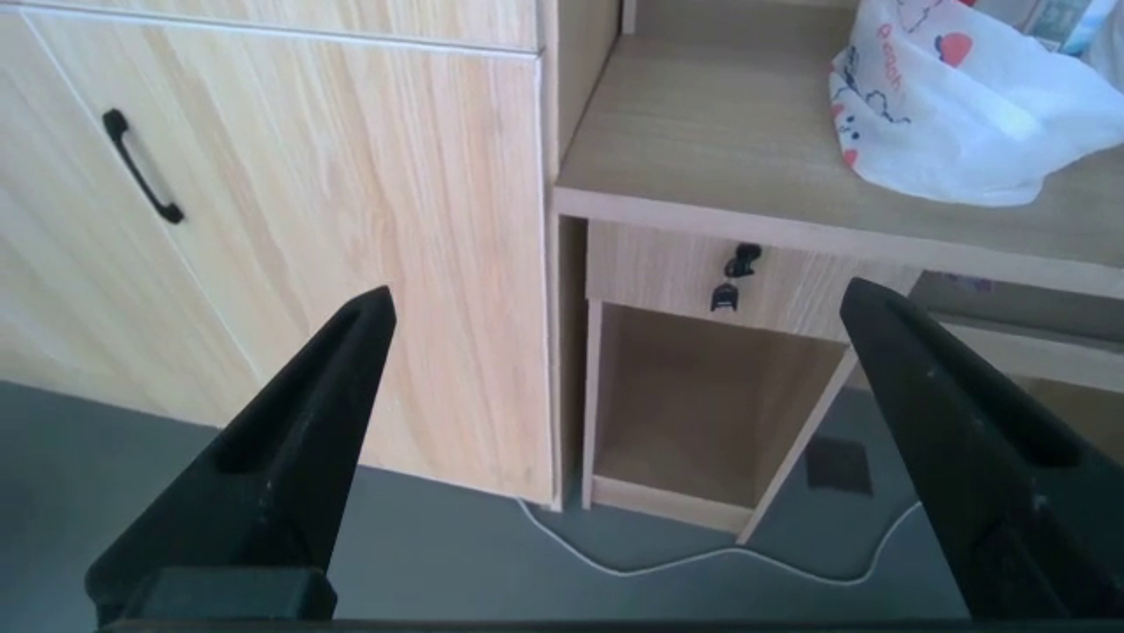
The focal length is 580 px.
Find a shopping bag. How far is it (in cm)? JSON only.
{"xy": [984, 97], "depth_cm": 41.5}
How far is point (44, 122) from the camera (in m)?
0.556
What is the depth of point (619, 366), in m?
1.048
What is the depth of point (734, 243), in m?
0.500
